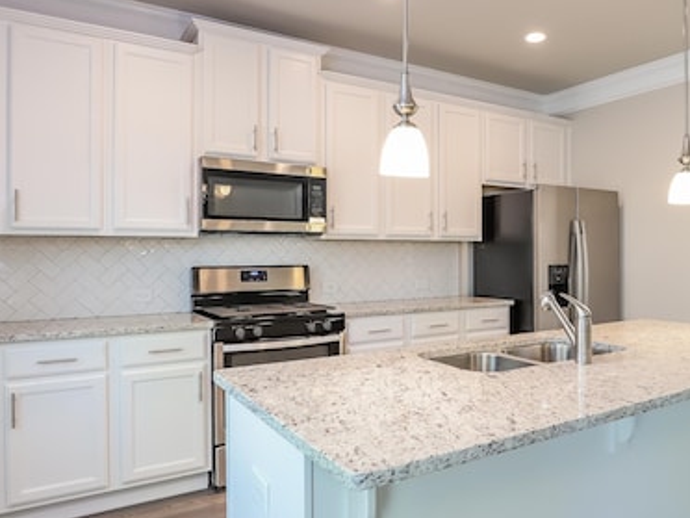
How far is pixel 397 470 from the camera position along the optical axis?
3.43 feet

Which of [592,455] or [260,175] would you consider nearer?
[592,455]

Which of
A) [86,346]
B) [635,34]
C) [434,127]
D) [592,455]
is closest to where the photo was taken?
[592,455]

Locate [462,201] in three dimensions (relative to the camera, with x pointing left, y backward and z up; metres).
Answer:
(-0.90, -4.23, 0.43)

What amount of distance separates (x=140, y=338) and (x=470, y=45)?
9.01ft

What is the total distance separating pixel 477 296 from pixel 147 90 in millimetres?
2765

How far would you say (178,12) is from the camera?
11.6 feet

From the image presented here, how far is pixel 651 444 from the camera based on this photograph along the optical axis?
6.17 ft

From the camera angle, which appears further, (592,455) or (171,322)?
(171,322)

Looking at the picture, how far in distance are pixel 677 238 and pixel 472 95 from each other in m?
2.00

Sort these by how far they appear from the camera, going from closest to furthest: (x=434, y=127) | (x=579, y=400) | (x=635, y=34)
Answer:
1. (x=579, y=400)
2. (x=635, y=34)
3. (x=434, y=127)

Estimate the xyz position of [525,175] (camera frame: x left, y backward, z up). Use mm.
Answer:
(-1482, -4509, 683)

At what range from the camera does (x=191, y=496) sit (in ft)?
10.5

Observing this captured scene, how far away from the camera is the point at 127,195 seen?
3199 millimetres

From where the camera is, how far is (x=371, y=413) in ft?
4.50

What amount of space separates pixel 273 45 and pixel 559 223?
2.28m

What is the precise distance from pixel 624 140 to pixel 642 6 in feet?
4.79

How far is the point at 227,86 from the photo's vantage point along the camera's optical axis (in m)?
3.38

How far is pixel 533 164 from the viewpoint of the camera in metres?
4.54

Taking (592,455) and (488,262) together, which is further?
(488,262)

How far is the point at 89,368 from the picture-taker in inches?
116

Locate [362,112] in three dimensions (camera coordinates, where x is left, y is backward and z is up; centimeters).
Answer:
(-13, -383, 98)

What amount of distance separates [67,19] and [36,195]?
979 mm
